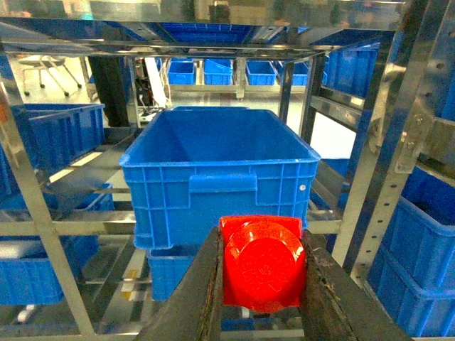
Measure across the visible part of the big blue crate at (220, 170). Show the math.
True size ≈ 31.4 cm
Edges: (130, 187), (315, 153)
Size in the image = sqrt((315 - 130)^2 + (187 - 153)^2) = 188 px
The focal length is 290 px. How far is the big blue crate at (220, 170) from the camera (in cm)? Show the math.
Distance = focal length * true size / size in the image = 290 * 31.4 / 188 = 48.4 cm
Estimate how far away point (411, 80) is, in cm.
51.7
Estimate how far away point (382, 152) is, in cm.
61.7
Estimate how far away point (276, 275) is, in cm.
8.2
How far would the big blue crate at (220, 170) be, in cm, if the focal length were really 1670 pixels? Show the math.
Distance = focal length * true size / size in the image = 1670 * 31.4 / 188 = 278.9 cm
